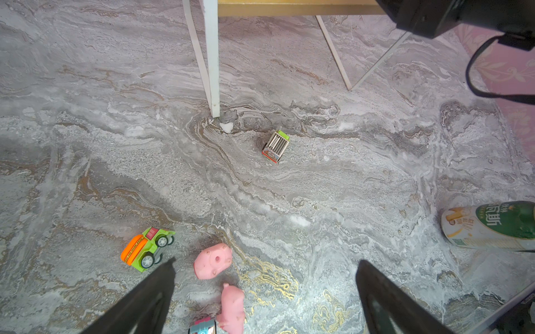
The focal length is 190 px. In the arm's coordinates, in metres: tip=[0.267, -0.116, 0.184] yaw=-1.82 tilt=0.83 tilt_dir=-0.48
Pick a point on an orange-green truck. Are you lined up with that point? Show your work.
Orange-green truck: pixel (148, 248)
Going straight down, the gripper lands at: (233, 247)
Error right in the image ≈ -0.097 m
Error up in the image ≈ 0.001 m
Image right, in the arm's axes = (cos(yaw), sin(yaw)) = (cos(-1.82), sin(-1.82)) = (-0.247, -0.969)
Image up, in the arm's axes = (-sin(yaw), cos(yaw)) = (0.969, -0.247)
Move = error right × image right + error up × image up = -0.097 × (-0.247, -0.969) + 0.001 × (0.969, -0.247) = (0.025, 0.094) m
Target = tip + move = (0.267, -0.116) + (0.025, 0.094) = (0.292, -0.022) m
Length of the move = √(0.025² + 0.094²) = 0.097 m
Lined up (within 0.02 m)? 0.097 ≥ 0.02, so no
